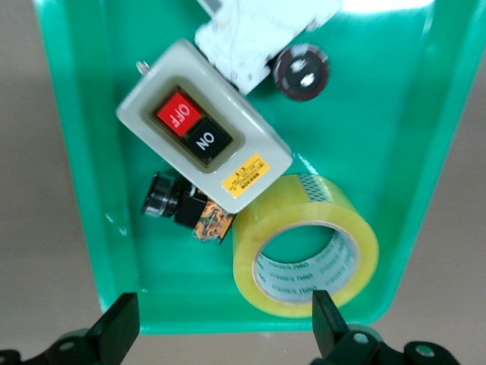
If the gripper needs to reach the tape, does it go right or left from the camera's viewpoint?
Right
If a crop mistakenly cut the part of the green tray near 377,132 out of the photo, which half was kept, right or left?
Left
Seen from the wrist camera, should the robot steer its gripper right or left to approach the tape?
Right
